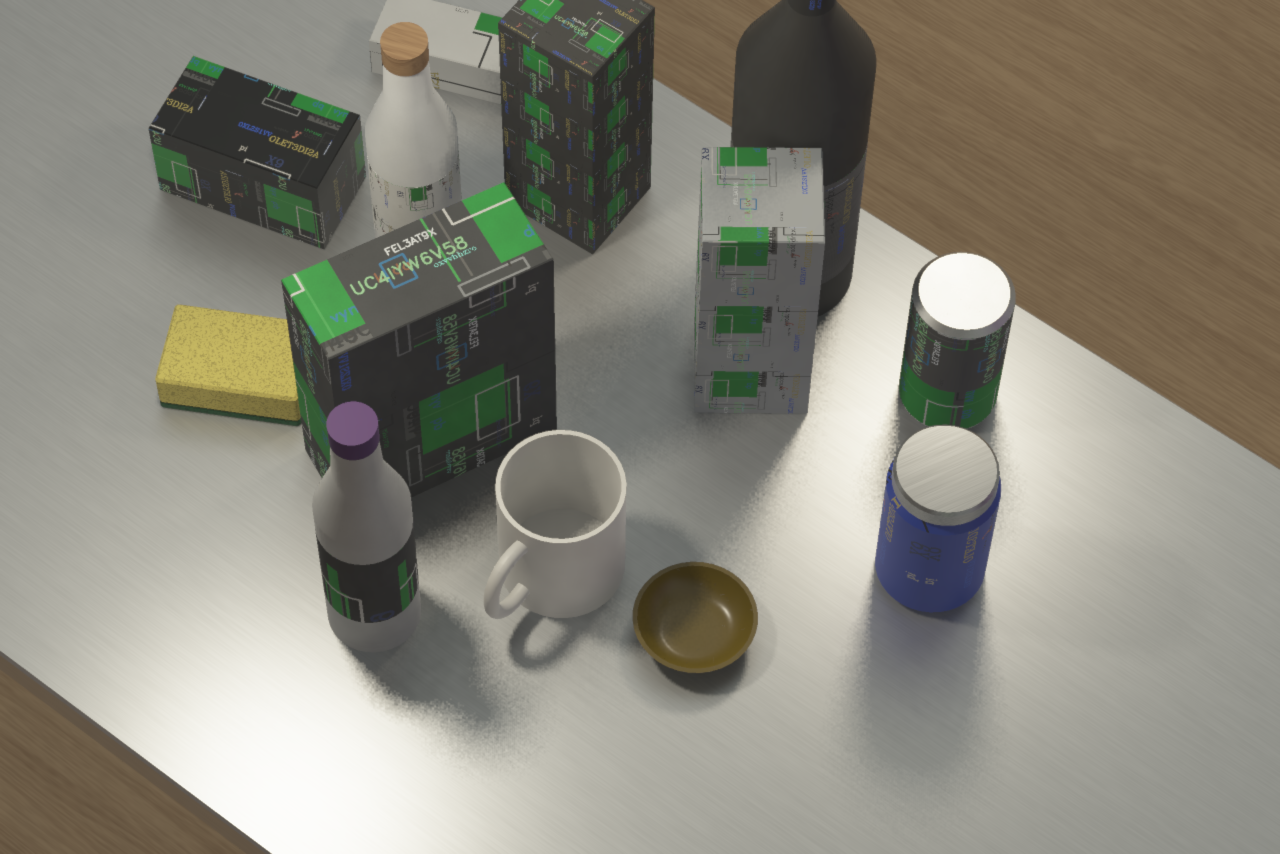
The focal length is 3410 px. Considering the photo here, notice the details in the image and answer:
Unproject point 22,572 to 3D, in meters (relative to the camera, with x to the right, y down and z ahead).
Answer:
(-0.397, 0.094, 2.197)

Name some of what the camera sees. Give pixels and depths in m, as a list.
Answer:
- box [258, 152]: 2.281 m

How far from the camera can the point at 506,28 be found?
217.8 cm

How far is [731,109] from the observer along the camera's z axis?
11.583 ft

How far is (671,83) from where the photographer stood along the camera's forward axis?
354.7cm

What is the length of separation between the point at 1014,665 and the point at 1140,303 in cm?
129.9

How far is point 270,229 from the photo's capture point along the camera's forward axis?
233.5 cm

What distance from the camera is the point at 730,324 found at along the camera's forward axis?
2172mm

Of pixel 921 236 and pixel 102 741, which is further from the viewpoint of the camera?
pixel 921 236

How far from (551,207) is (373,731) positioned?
1.301ft

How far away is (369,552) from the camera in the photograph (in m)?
2.06

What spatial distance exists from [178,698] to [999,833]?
521 mm

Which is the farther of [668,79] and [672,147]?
[668,79]

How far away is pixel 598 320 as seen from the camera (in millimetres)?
2302

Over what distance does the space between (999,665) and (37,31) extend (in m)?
0.83

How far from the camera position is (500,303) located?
6.863 ft

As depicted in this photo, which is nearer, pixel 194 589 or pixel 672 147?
pixel 194 589

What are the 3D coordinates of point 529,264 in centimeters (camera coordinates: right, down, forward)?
(-6.7, -9.9, 208.0)
